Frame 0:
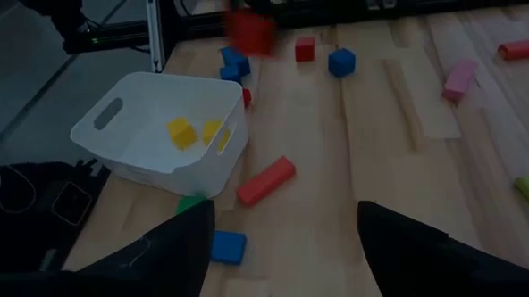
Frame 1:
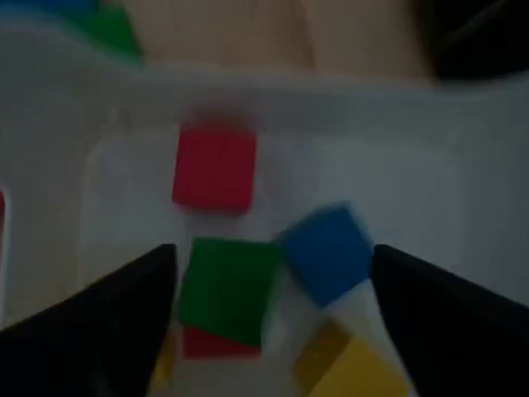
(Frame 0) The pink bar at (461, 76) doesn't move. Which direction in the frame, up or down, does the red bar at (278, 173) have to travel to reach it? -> Up
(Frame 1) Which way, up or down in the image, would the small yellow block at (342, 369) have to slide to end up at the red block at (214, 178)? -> Up
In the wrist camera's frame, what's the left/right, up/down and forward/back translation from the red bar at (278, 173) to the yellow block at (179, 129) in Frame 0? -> Left 13 cm, then up 6 cm, then forward 5 cm
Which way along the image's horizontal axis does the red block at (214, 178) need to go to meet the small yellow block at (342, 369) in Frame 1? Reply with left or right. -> Right
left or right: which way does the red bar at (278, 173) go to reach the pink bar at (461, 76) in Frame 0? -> Right
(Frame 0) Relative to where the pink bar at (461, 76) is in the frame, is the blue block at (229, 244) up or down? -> Down
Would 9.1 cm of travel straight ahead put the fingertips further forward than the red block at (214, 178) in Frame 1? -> Yes
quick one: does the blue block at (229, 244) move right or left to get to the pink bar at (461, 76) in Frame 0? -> Right
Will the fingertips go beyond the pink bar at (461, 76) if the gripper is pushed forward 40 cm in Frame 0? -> Yes
